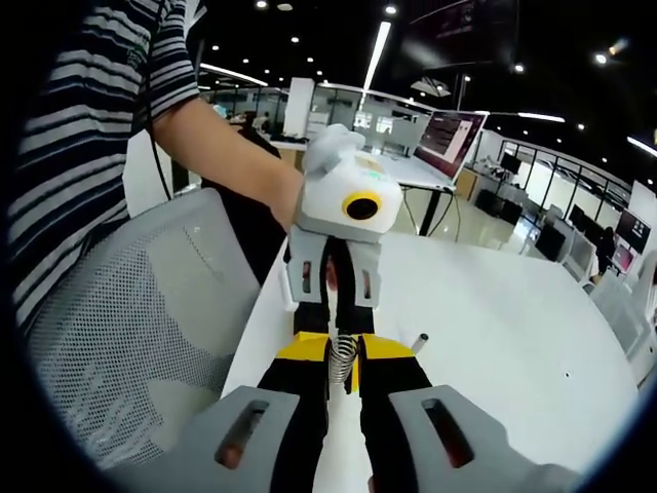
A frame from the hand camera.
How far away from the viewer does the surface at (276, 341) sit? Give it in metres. 0.251 m
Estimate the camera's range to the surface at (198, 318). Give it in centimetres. 20.5 cm
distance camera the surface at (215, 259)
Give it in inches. 9.8 in
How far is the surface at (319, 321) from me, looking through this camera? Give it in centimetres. 14.5 cm
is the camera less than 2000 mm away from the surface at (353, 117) no
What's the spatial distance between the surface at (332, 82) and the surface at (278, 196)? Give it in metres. 5.981 m
